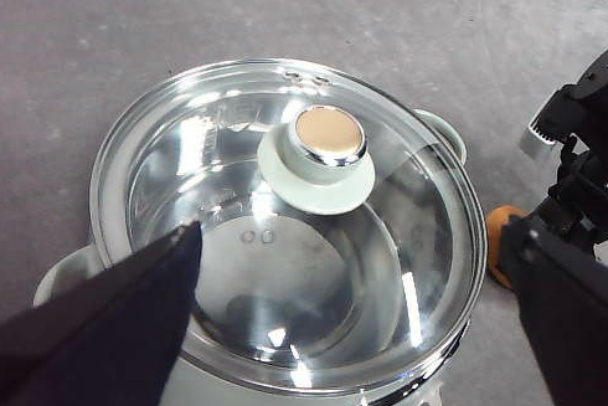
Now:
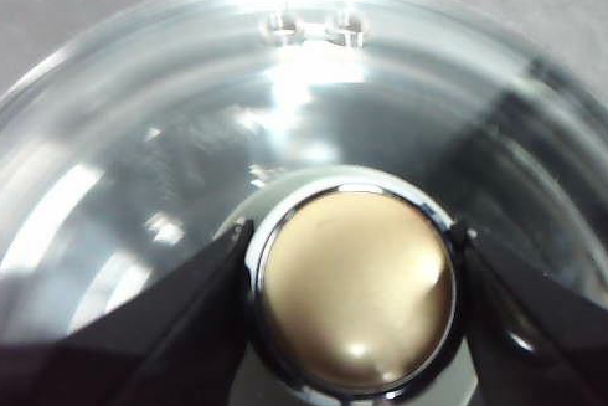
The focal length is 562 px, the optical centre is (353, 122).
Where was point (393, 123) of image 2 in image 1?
hidden
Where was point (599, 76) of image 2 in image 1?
[465, 140]
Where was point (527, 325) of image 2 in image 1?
on the gripper
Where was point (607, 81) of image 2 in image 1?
[469, 143]
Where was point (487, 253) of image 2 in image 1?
on the gripper
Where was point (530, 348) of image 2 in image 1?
on the gripper
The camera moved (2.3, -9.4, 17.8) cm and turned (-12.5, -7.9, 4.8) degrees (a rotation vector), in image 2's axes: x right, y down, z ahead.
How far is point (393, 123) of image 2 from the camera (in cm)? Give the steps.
Same point in image 1: hidden, so can't triangulate
Depth ≈ 21.4 cm
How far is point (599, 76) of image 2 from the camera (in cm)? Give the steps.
Same point in image 1: (465, 140)
Lens distortion: small
Without the rotation = (465, 140) rotated by (12.5, 7.9, -4.8) degrees = (548, 1)
Parallax in y = 1 - 76 = -75 px
Pixels from centre = 1 - 122 = -121 px
Depth = (focal length * move down - pixels from centre * move ahead) / parallax = (562 * (-9.4) - (-121) * 17.8) / (-75) = (-5282.8 - (-2153.8)) / (-75) = -3129 / (-75) = 41.7 cm
